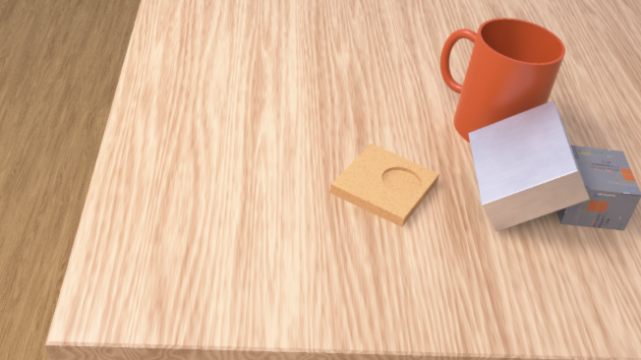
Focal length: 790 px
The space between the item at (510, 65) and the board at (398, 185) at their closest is 8.1 centimetres.
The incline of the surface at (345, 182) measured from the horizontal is 0°.
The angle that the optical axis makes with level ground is 40°.
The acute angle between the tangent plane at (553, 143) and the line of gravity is 55°.
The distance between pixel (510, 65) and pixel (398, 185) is 15.9 centimetres.
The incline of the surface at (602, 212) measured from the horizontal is 90°.
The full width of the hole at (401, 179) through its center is 3.8 centimetres.
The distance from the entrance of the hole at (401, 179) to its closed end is 0.4 centimetres.
